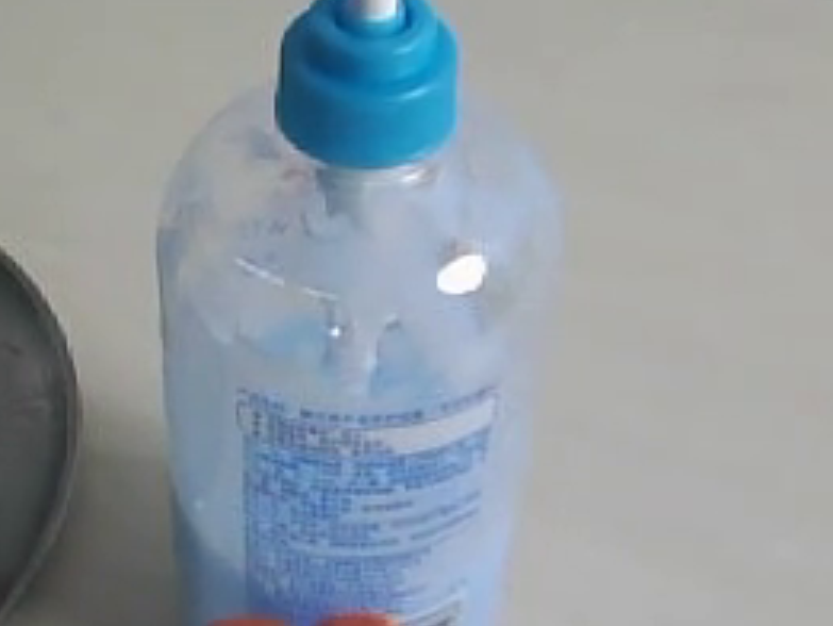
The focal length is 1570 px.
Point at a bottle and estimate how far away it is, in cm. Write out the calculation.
Pixel: (359, 237)
Endpoints: (176, 170), (560, 235)
Apparent size = √((560 - 176)² + (235 - 170)²) = 389 px
Real size ≈ 8.2 cm
Distance = focal length × real size / apparent size = 1570 × 8.2 / 389 = 33.1 cm
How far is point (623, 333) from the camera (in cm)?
54.1
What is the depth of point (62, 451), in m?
0.491
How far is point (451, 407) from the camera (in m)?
0.320
